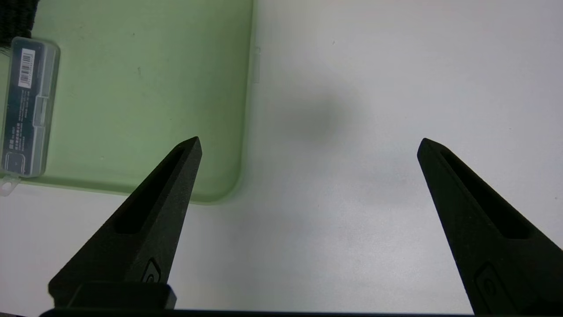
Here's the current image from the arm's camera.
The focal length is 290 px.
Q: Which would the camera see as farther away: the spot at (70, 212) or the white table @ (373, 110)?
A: The spot at (70, 212)
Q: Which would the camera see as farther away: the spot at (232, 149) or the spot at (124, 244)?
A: The spot at (232, 149)
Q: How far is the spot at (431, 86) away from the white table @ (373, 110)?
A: Approximately 5.0 centimetres
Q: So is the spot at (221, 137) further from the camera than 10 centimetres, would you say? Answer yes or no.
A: Yes
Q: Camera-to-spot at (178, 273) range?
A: Approximately 26.8 centimetres
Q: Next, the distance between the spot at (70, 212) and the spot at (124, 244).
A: Approximately 27.3 centimetres
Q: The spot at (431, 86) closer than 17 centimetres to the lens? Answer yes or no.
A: No
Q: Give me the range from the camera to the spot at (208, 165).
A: Approximately 25.8 centimetres
